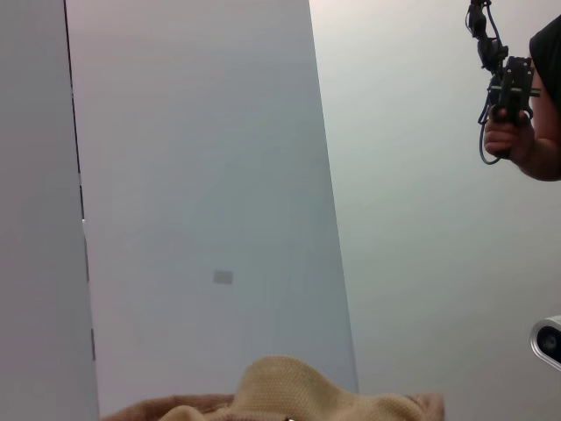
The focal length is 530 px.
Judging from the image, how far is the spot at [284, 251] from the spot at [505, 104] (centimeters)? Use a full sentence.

distance from the spot at [284, 251] to the spot at [505, 104] is roughly 41.4 centimeters

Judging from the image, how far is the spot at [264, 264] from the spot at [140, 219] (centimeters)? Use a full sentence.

distance from the spot at [264, 264] to the spot at [140, 219] is roughly 21.9 centimeters

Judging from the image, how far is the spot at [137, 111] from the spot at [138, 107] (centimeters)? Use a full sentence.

distance from the spot at [137, 111] to the spot at [138, 107] is roughly 0.7 centimeters

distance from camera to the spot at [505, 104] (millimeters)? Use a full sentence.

In camera coordinates, the spot at [505, 104] has a depth of 702 millimeters.

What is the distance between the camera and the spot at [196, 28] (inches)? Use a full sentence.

The camera is separated from the spot at [196, 28] by 34.9 inches.

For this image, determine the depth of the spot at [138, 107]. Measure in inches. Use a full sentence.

The spot at [138, 107] is at a depth of 32.9 inches.

